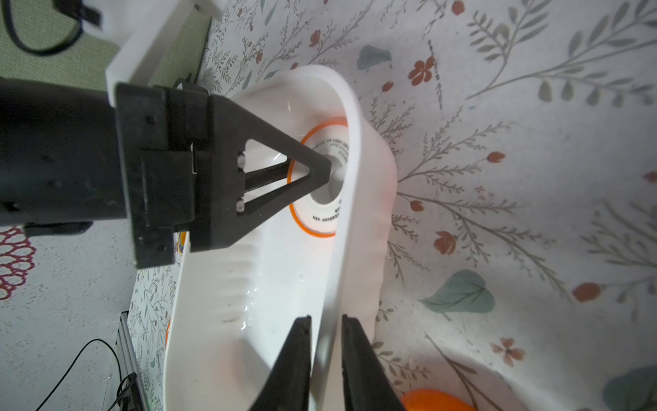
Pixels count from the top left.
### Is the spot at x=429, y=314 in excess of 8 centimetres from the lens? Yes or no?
yes

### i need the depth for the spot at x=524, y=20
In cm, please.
approx. 11.5 centimetres

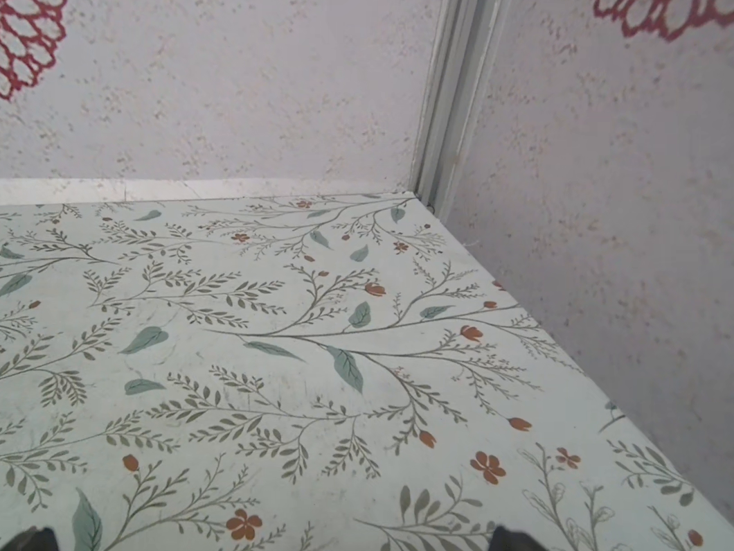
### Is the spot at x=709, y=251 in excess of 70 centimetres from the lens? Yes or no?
no

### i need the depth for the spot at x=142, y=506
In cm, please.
approx. 19.2 centimetres

